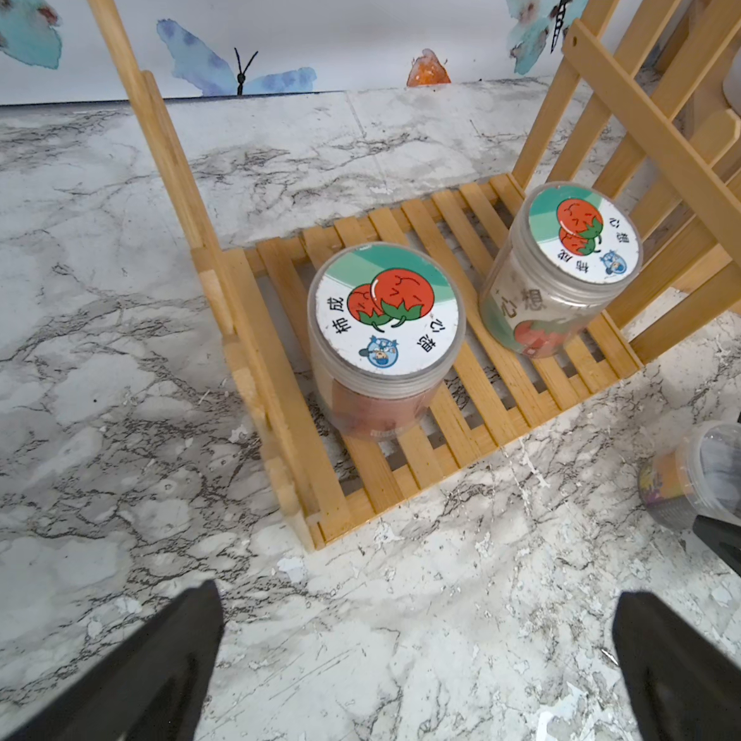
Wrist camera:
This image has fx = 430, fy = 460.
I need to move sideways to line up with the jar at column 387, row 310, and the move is 1.5 cm left.
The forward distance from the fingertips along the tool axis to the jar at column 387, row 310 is 14.7 cm.
